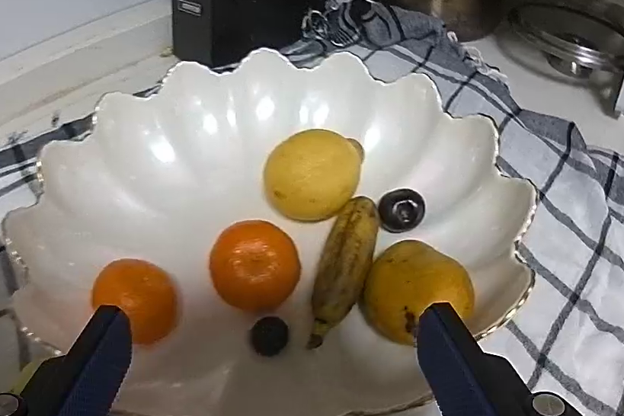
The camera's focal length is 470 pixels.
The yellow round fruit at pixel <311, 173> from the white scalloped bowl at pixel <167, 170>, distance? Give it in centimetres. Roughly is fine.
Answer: 12 centimetres
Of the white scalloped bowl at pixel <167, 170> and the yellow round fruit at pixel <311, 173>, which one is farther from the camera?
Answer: the white scalloped bowl
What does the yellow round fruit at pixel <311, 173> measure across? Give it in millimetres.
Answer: 57 millimetres
